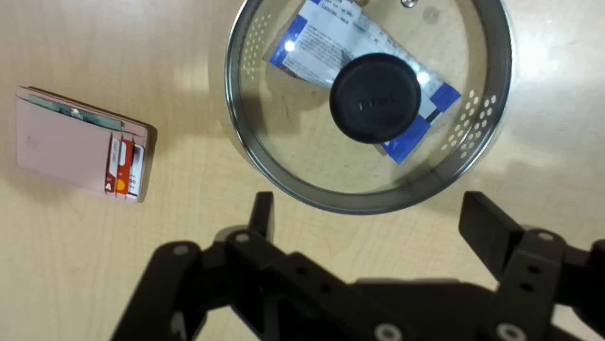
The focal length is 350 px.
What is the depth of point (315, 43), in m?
0.254
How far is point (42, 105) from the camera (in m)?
0.288
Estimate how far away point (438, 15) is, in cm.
26.0
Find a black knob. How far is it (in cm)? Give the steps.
Location: (375, 97)
Endpoints: (331, 114), (418, 82)
Apparent size = sqrt((418 - 331)^2 + (114 - 82)^2) = 93 px
True size: about 5.3 cm
Distance = focal length * true size / apparent size = 350 * 5.3 / 93 = 19.9 cm
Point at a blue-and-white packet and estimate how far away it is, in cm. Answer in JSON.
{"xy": [317, 52], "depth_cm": 25.5}
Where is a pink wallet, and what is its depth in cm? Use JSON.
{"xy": [62, 141], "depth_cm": 29.6}
